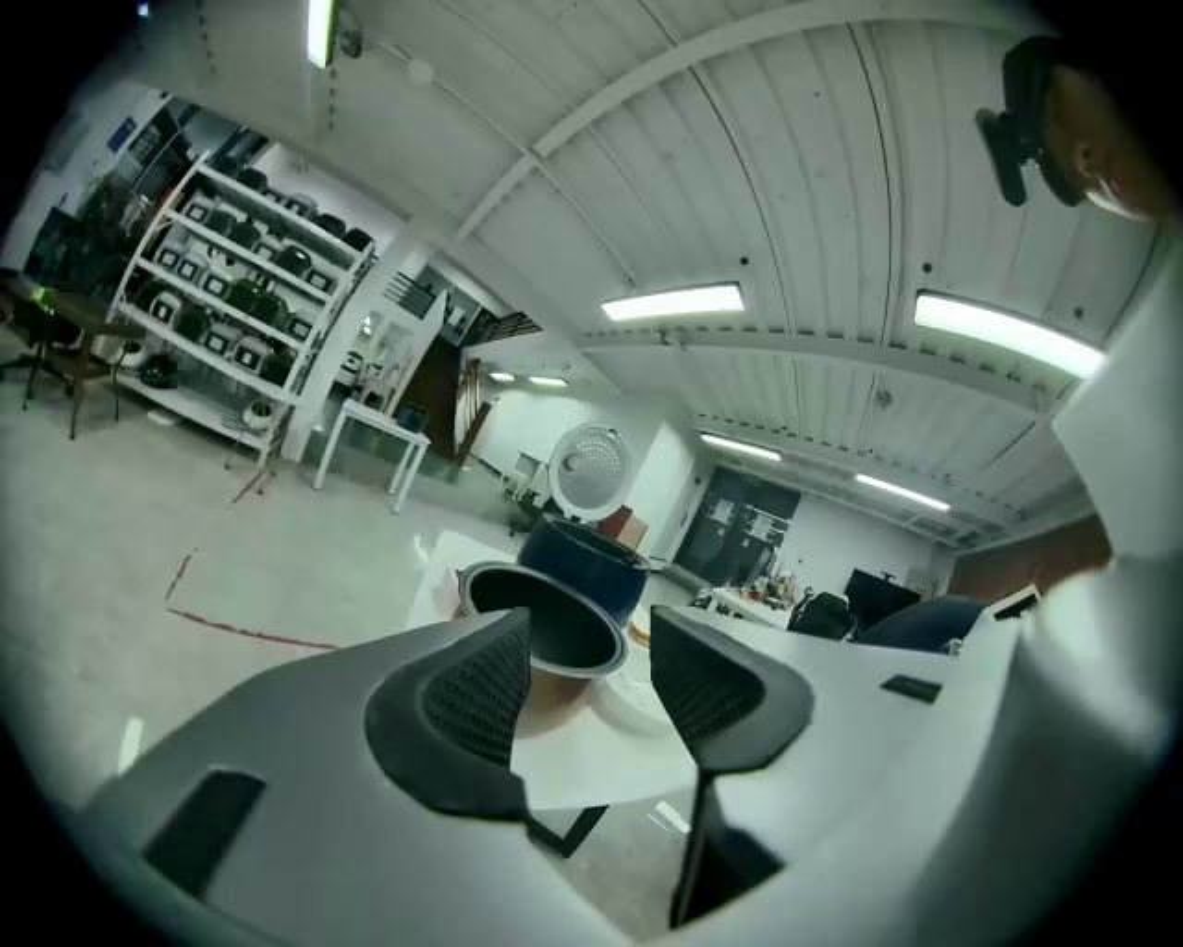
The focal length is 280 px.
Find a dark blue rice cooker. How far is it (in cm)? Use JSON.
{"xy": [583, 559], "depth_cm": 49.1}
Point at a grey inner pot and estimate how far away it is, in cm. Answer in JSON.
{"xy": [546, 626], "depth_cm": 41.0}
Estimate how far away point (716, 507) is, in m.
4.819
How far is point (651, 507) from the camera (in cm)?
427.1
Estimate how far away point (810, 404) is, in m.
2.539
